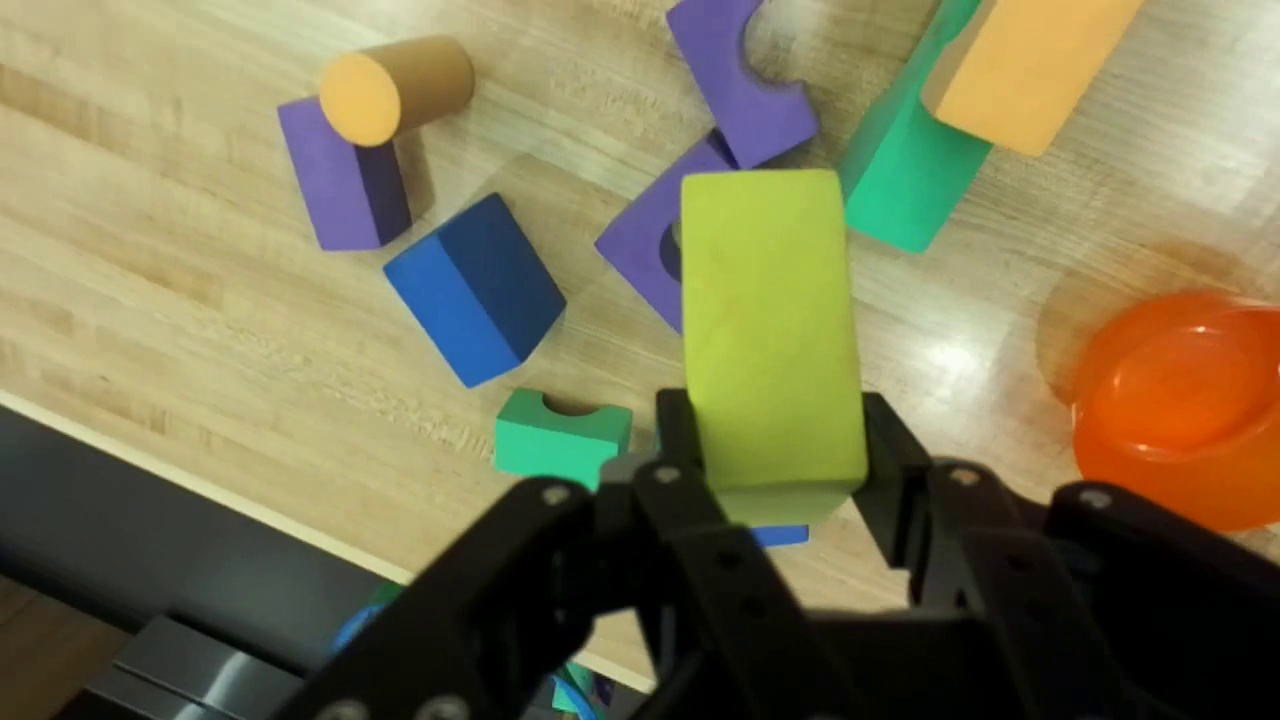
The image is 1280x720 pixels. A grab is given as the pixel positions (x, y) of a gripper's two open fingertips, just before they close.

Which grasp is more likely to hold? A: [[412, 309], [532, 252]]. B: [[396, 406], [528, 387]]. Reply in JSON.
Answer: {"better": "A", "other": "misses"}

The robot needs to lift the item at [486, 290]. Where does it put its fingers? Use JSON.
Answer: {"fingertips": [[456, 202], [537, 355]]}

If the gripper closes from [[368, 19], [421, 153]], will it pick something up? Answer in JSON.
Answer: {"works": true}

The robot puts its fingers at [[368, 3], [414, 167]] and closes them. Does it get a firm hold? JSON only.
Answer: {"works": true}

